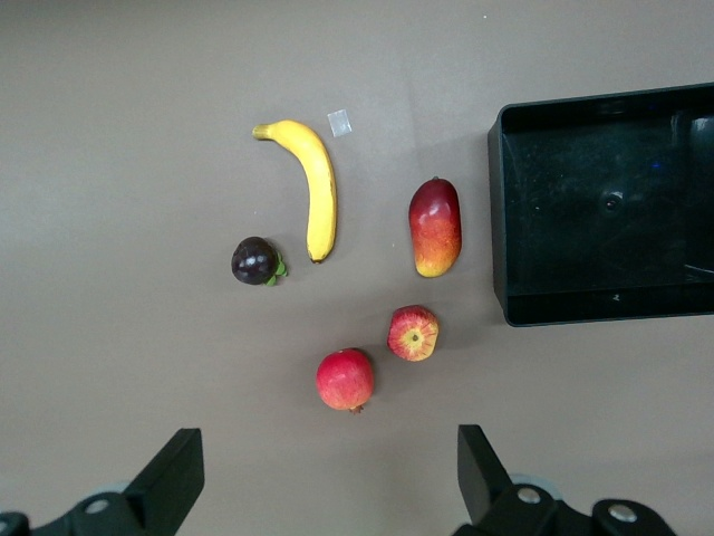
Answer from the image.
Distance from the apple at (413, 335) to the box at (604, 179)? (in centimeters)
31 cm.

